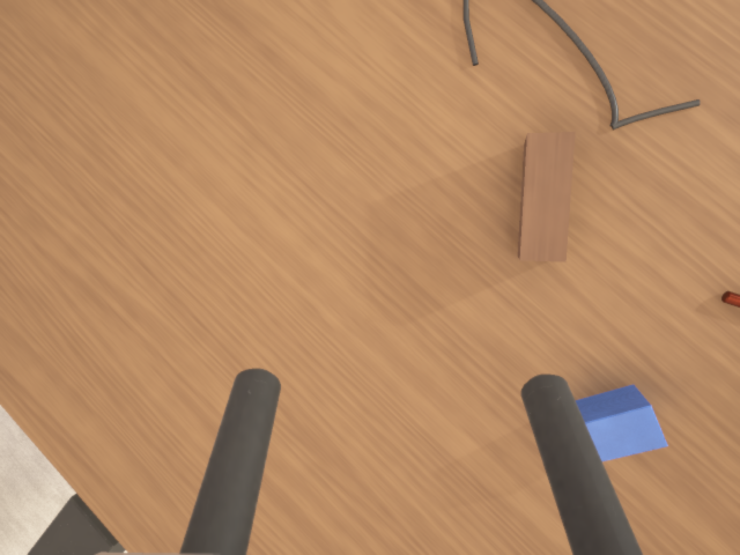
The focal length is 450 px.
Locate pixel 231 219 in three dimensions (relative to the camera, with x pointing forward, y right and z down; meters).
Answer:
(0.491, -0.150, -0.063)

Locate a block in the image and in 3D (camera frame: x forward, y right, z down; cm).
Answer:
(621, 423), at (35.9, 20.0, 11.6)

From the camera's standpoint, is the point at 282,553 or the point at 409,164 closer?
the point at 409,164

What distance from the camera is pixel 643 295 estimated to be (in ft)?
1.28

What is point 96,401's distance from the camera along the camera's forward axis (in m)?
0.57

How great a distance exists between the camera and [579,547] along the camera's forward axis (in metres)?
0.09

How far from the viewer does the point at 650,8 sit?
0.36 meters

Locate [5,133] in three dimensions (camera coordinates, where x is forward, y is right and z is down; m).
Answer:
(0.566, -0.456, -0.180)

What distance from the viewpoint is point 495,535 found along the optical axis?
1.476ft

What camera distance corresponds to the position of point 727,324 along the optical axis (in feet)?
1.23

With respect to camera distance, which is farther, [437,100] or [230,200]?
[230,200]

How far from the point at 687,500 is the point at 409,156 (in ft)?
1.29

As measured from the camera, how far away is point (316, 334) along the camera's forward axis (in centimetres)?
47.9

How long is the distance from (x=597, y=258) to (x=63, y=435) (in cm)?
67.5

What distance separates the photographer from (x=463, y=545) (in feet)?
1.51

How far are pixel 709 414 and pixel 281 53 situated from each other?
51.4cm

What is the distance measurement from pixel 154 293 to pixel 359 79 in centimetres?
33.4

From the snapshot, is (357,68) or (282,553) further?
(282,553)
